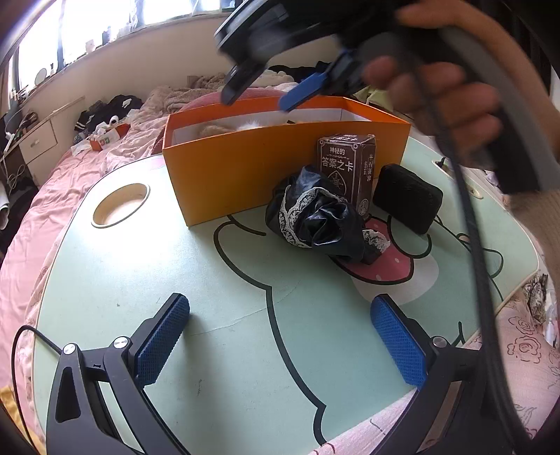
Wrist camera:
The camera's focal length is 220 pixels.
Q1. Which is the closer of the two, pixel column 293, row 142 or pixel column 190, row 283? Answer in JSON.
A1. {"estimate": "pixel column 190, row 283"}

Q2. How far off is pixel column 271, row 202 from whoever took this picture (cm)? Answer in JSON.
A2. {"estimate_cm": 13}

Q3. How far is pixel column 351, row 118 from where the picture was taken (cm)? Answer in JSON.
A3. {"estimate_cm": 26}

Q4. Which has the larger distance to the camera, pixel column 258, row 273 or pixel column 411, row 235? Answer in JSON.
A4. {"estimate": "pixel column 411, row 235"}

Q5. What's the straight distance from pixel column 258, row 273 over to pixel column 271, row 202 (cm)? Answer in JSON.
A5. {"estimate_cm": 4}

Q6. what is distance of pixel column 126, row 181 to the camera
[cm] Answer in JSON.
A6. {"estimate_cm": 22}

